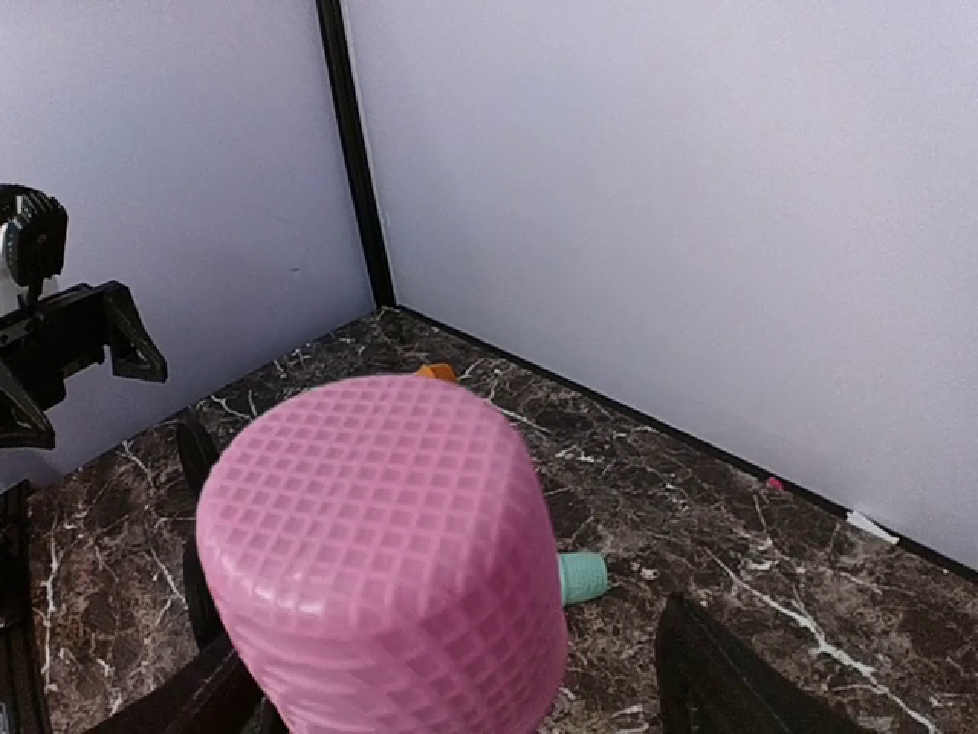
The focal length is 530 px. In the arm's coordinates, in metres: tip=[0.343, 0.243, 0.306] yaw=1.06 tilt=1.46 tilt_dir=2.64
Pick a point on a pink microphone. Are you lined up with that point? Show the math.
Pink microphone: pixel (378, 549)
Where the gripper would land, going straight down: (476, 635)
Error right in the image ≈ -0.004 m
Error up in the image ≈ -0.024 m (as if seen from straight overhead; perspective puts the point's pixel above the landing spot)
Image right, in the arm's axes = (cos(yaw), sin(yaw)) = (cos(1.06), sin(1.06)) = (0.489, 0.872)
Image up, in the arm's axes = (-sin(yaw), cos(yaw)) = (-0.872, 0.489)
Move = error right · image right + error up · image up = -0.004 · (0.489, 0.872) + (-0.024) · (-0.872, 0.489) = (0.019, -0.015) m
New position = tip + move = (0.343, 0.243) + (0.019, -0.015) = (0.362, 0.228) m
Length of the move = √(0.019² + (-0.015)²) = 0.024 m
Lined up (within 0.02 m)? 0.024 ≥ 0.02, so no
